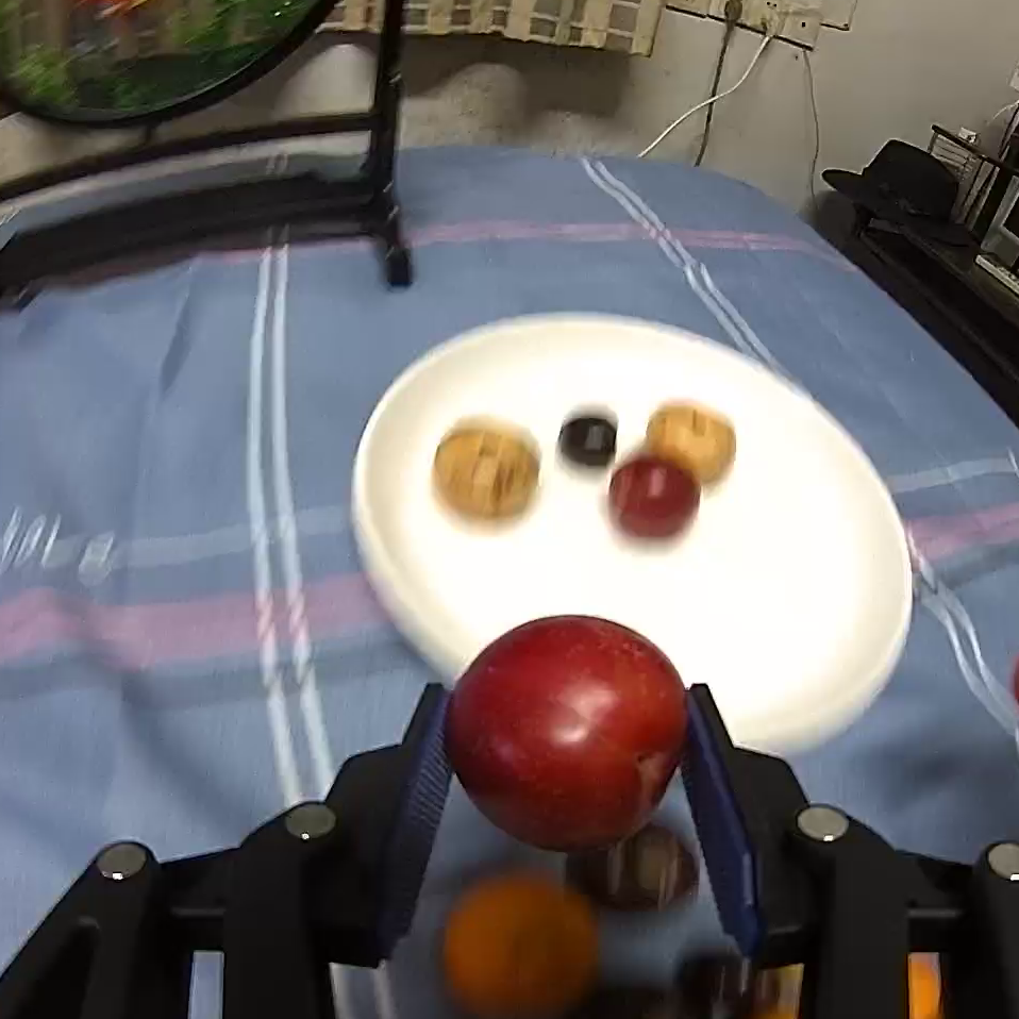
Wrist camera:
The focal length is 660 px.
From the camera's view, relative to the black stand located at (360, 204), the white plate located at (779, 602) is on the right.
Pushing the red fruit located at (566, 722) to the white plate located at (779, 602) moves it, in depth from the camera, farther
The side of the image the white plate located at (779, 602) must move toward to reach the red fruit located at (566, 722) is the left.
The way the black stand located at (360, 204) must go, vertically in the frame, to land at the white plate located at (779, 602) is down.
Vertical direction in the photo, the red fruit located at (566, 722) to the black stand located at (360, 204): up.
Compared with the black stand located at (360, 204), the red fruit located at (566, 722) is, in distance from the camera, closer.
